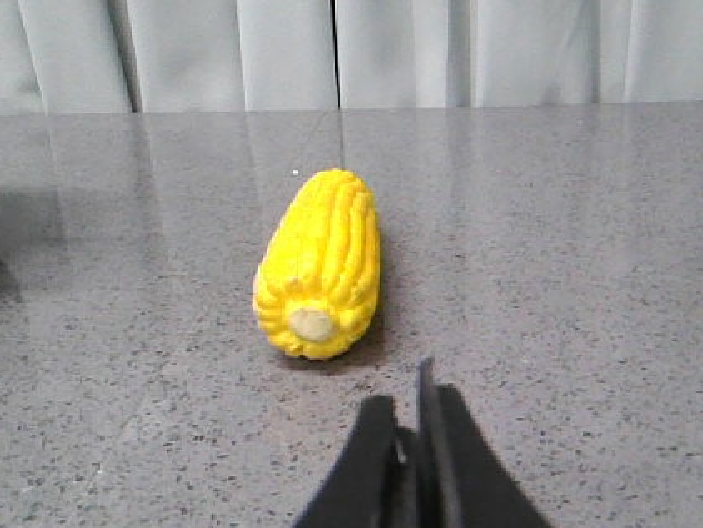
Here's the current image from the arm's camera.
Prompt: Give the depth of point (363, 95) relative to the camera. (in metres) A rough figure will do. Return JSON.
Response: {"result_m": 0.77}

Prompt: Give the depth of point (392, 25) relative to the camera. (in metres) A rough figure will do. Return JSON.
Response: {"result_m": 0.74}

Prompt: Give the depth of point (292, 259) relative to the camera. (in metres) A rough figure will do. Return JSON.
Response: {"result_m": 0.33}

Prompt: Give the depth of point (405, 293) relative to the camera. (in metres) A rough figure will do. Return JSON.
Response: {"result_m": 0.40}

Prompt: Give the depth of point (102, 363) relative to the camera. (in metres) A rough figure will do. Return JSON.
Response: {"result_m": 0.35}

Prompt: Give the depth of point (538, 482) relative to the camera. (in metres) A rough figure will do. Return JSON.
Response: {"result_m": 0.26}

